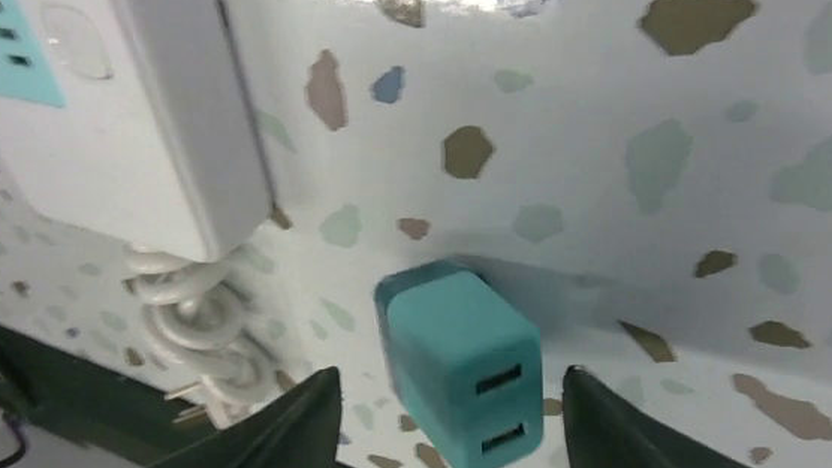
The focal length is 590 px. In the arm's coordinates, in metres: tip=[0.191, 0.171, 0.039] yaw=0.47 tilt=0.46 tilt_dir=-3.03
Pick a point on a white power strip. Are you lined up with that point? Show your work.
White power strip: at (117, 117)
Spot straight below the gripper: (450, 383)
Gap right in the image ≈ -0.090 m
Gap up in the image ≈ 0.053 m
Image right, in the arm's axes = (cos(yaw), sin(yaw)) = (cos(0.47), sin(0.47)) = (0.892, 0.453)
Image up, in the arm's axes = (-sin(yaw), cos(yaw)) = (-0.453, 0.892)
Move = gap right × image right + gap up × image up = -0.090 × (0.892, 0.453) + 0.053 × (-0.453, 0.892) = (-0.104, 0.007) m
Target = tip + move = (0.191, 0.171) + (-0.104, 0.007) = (0.087, 0.178) m
Distance to move = √((-0.104)² + 0.007²) = 0.104 m
Lined up (within 0.02 m)? 0.104 ≥ 0.02, so no
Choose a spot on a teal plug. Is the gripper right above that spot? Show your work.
Teal plug: at (463, 352)
Spot straight below the gripper: (450, 383)
Gap right in the image ≈ 0.005 m
Gap up in the image ≈ 0.017 m
Image right, in the arm's axes = (cos(yaw), sin(yaw)) = (cos(0.47), sin(0.47)) = (0.892, 0.453)
Image up, in the arm's axes = (-sin(yaw), cos(yaw)) = (-0.453, 0.892)
Move = gap right × image right + gap up × image up = 0.005 × (0.892, 0.453) + 0.017 × (-0.453, 0.892) = (-0.003, 0.017) m
Target = tip + move = (0.191, 0.171) + (-0.003, 0.017) = (0.188, 0.188) m
Distance to move = √((-0.003)² + 0.017²) = 0.017 m
Lined up (within 0.02 m)? 0.017 < 0.02, so yes
